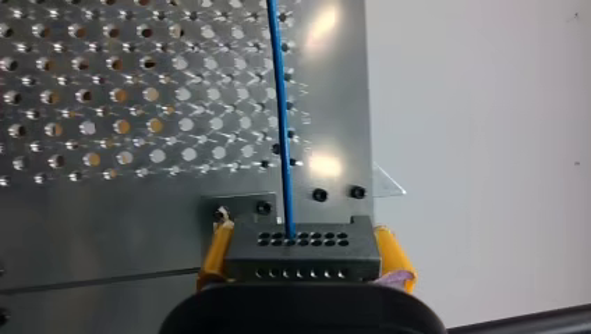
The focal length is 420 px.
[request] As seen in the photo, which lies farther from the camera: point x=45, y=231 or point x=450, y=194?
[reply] Point x=450, y=194
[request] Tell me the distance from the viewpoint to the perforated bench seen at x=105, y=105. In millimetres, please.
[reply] 268 millimeters
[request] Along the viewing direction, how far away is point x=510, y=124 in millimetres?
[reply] 363 millimeters
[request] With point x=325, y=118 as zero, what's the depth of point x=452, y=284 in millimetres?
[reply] 70 millimeters
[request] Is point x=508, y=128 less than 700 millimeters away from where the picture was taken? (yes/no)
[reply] Yes
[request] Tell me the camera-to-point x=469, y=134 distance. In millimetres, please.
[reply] 355 millimeters
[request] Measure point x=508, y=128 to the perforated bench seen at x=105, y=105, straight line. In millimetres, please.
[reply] 318 millimeters
